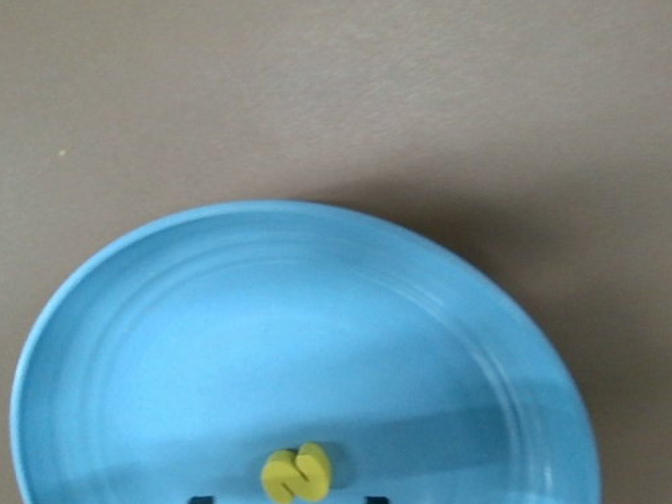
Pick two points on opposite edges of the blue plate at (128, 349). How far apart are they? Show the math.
True size ≈ 18.6 cm
Opposite edges: (10, 422), (588, 422)
Size in the image = 588 - 10 = 578 px
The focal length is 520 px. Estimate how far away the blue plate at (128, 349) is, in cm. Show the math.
Distance = focal length * true size / size in the image = 520 * 18.6 / 578 = 16.7 cm
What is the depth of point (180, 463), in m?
0.194
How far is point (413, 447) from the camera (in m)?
0.177
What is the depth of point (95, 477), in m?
0.195
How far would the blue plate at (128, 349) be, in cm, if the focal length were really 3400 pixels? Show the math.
Distance = focal length * true size / size in the image = 3400 * 18.6 / 578 = 109.4 cm
